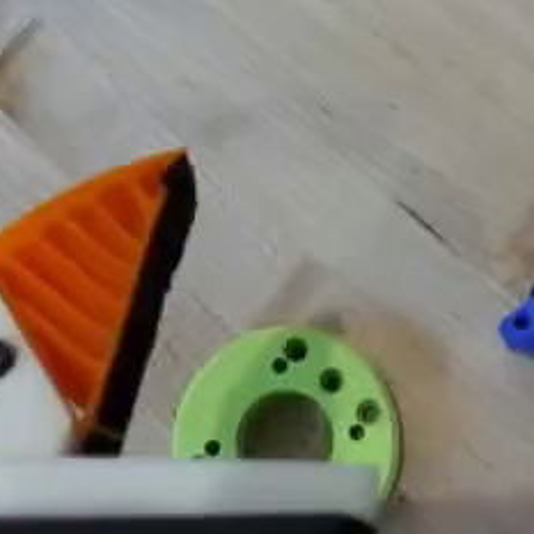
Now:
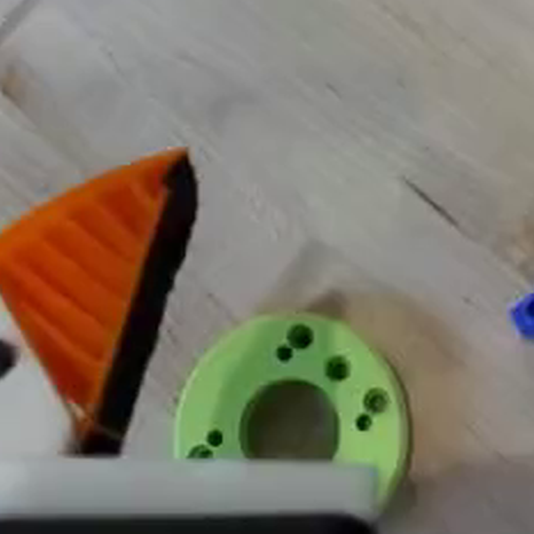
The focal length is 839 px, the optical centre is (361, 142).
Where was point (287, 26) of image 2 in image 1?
[283, 52]
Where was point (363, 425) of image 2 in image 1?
[356, 434]
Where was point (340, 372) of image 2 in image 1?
[334, 384]
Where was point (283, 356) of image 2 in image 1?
[278, 368]
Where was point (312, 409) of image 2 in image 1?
[307, 420]
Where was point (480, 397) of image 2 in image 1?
[468, 409]
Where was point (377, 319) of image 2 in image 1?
[368, 334]
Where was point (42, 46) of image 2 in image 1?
[45, 70]
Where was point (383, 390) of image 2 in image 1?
[376, 402]
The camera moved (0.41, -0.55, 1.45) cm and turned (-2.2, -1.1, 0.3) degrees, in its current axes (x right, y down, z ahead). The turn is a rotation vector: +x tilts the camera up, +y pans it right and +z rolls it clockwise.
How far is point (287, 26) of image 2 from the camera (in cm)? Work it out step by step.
In image 1: (283, 52)
Lens distortion: small
With the camera's turn undone = (283, 52) rotated by (2.2, 1.1, -0.3) degrees = (298, 20)
Disparity in x = 298 - 287 = 11 px
Pixels from centre = 298 - 361 = -63 px
Depth = (focal length * move right - pixels from centre * move ahead) / disparity = (839 * 0.41 - (-63) * 1.45) / 11 = (343.99 - (-91.35)) / 11 = 435.34 / 11 = 39.6 cm
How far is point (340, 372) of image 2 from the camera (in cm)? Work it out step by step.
In image 1: (334, 384)
Lens distortion: small
With the camera's turn undone = (334, 384) rotated by (2.2, 1.1, -0.3) degrees = (351, 349)
Disparity in y = 349 - 372 = -23 px
Pixels from centre = 349 - 142 = 207 px
Depth = (focal length * move down - pixels from centre * move ahead) / disparity = (839 * (-0.55) - 207 * 1.45) / (-23) = (-461.45 - 300.15) / (-23) = -761.6 / (-23) = 33.1 cm
